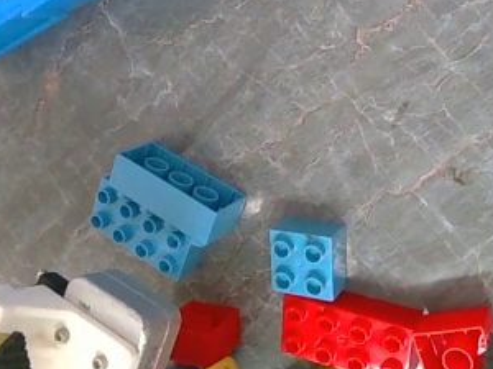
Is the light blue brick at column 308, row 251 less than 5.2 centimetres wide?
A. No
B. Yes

B

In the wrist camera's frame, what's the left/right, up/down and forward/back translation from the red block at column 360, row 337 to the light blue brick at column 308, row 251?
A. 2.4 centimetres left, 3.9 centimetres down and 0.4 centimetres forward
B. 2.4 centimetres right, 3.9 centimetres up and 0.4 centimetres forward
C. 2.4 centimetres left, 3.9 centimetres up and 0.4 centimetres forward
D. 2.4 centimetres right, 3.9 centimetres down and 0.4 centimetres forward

C

